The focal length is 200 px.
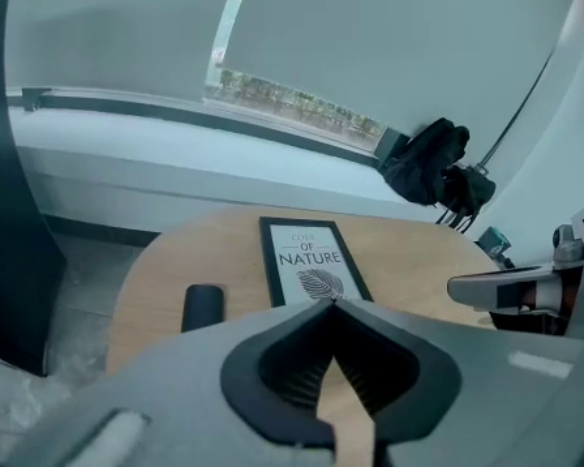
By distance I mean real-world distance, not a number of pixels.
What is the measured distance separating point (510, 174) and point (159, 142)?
6.528 ft

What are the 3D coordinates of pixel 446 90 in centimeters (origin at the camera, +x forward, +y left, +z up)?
(60.2, -71.1, 66.6)

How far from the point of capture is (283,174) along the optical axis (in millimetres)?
624

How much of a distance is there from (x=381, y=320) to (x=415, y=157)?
0.922 metres

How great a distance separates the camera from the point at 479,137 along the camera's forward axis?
31.96 inches

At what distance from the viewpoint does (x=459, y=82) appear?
0.565 metres

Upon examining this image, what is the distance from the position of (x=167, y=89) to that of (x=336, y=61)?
0.604 m

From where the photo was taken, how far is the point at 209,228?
308 millimetres

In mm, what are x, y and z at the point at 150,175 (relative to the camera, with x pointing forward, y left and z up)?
(492, 399, 148)

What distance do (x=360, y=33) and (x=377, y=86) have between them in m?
0.220

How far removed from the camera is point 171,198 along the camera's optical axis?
0.567 metres

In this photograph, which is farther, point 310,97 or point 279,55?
point 310,97

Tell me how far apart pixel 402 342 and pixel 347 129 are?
94.1 cm

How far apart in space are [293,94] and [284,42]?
19.3cm

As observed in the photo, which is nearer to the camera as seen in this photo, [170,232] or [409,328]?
[409,328]

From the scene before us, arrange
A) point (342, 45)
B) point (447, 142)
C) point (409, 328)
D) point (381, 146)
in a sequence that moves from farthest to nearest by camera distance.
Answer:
1. point (381, 146)
2. point (447, 142)
3. point (342, 45)
4. point (409, 328)

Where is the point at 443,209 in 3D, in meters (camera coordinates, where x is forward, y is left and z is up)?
(0.909, -0.853, 0.117)

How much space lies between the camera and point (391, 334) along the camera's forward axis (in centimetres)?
6.8

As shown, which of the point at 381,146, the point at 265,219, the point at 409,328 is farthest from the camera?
the point at 381,146

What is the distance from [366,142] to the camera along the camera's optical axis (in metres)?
0.893

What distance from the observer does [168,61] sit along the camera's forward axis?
465 mm

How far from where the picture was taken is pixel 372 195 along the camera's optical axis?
737mm

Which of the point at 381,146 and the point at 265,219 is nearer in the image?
the point at 265,219
